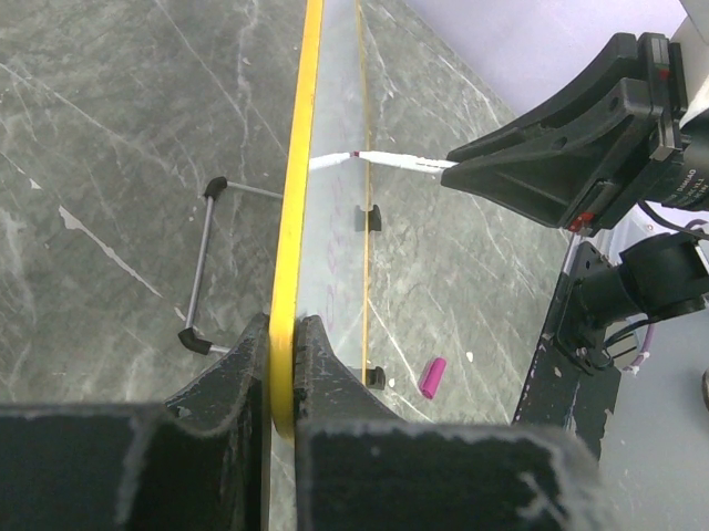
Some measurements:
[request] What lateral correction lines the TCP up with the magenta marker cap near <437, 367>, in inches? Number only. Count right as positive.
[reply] 4.9
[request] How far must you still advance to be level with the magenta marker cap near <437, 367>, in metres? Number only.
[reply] 0.134
